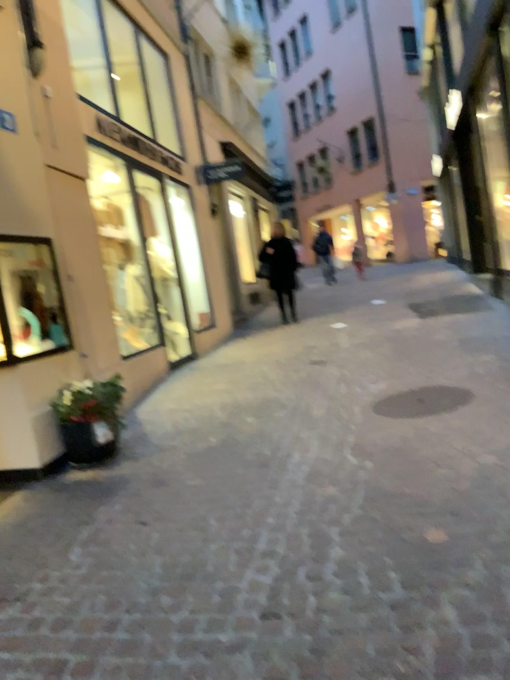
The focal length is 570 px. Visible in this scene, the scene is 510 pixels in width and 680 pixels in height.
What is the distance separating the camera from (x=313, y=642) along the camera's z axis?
190 cm

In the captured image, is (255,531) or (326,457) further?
(326,457)

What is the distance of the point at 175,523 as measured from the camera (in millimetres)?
2947

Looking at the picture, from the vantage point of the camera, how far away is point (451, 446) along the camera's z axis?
3.23 m

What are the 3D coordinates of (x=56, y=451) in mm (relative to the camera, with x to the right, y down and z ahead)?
(-1413, 849, 4066)

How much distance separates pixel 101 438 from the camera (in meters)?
4.03

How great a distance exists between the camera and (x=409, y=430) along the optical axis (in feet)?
11.9

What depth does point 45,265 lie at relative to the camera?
4445 millimetres

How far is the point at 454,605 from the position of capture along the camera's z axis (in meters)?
1.92

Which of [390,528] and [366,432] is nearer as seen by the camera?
[390,528]

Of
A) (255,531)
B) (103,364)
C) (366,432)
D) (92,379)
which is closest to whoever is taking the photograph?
(255,531)

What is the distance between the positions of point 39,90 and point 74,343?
2.00 m

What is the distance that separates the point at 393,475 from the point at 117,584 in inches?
58.4

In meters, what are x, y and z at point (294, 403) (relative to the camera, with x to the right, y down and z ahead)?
(0.35, 0.60, 4.78)

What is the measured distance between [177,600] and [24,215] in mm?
3126

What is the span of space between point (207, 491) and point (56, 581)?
973 millimetres

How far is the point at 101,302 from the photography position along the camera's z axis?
4.99 meters

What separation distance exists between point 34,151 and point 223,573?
11.4 ft

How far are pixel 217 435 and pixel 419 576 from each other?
234 centimetres

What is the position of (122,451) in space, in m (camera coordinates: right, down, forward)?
(-0.97, 0.88, 4.20)

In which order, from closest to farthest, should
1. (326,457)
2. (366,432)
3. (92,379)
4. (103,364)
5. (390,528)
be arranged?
(390,528) → (326,457) → (366,432) → (92,379) → (103,364)

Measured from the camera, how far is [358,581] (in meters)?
2.18

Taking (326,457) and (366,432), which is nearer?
(326,457)
